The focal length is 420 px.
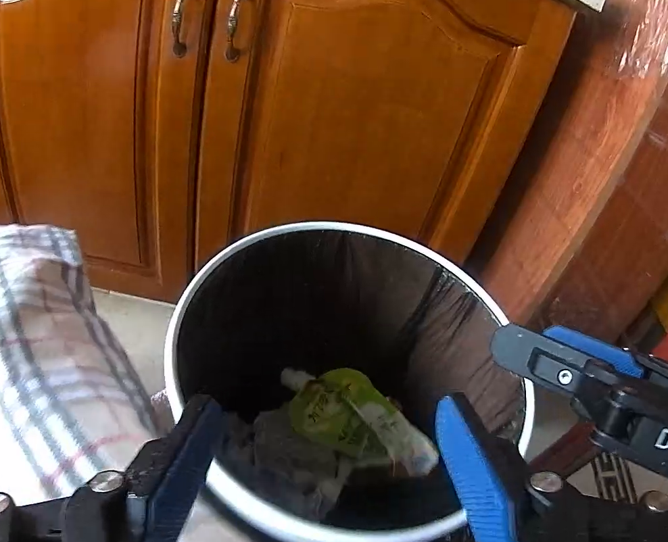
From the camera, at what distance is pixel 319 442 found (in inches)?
11.37

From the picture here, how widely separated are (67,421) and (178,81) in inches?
18.49

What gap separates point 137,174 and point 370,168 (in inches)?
13.76

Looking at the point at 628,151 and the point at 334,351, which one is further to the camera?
the point at 628,151

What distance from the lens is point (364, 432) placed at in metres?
0.29

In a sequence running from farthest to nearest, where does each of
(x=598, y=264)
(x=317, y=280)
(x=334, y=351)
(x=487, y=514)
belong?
(x=598, y=264) → (x=334, y=351) → (x=317, y=280) → (x=487, y=514)

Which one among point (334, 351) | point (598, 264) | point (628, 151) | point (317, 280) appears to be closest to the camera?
point (317, 280)

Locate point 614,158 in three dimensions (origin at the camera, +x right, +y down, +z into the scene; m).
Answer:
(0.351, -0.146, 0.424)

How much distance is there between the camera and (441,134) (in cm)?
53.2

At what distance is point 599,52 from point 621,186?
0.711 feet

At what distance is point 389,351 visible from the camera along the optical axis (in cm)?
32.0

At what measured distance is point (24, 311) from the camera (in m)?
0.18

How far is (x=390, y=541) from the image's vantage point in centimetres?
13.7

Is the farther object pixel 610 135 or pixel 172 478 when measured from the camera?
pixel 610 135

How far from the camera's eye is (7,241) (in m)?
0.23

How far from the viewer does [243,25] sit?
43.9 centimetres

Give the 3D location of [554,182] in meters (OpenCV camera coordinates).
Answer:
(0.332, -0.136, 0.558)

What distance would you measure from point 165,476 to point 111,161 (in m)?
0.61

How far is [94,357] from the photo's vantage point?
0.647ft

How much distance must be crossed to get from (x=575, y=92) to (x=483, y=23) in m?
0.20

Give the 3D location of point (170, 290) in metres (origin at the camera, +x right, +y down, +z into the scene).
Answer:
(-0.306, 0.035, 0.738)

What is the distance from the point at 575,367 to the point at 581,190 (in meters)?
0.46

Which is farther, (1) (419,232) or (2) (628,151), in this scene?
(1) (419,232)
